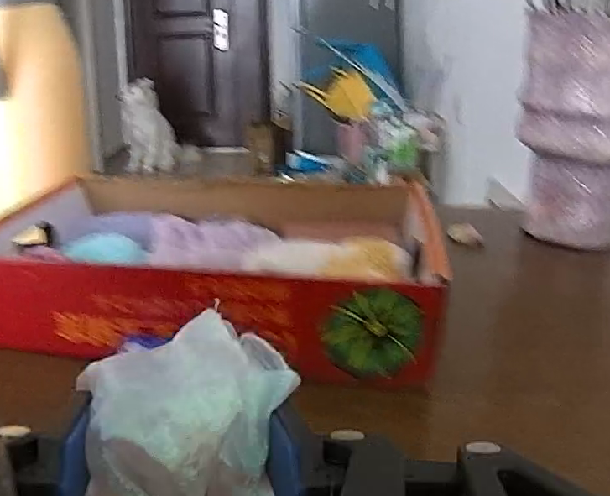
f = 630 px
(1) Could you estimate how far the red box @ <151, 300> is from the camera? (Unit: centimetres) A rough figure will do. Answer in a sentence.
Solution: The distance from the camera to the red box @ <151, 300> is 36 centimetres.
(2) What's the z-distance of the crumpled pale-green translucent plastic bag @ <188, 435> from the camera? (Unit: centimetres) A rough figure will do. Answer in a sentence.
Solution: From the look of it, the crumpled pale-green translucent plastic bag @ <188, 435> is 12 centimetres from the camera.
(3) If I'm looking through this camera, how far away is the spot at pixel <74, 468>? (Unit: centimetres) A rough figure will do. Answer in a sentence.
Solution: The spot at pixel <74, 468> has a depth from the camera of 11 centimetres.
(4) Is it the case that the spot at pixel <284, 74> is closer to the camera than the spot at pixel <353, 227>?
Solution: No
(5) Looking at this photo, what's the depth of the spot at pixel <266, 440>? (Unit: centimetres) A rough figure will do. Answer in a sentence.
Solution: From the viewpoint of this photo, the spot at pixel <266, 440> is 13 centimetres away.
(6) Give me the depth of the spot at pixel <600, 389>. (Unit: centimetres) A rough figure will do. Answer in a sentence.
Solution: The spot at pixel <600, 389> lies at roughly 37 centimetres from the camera.
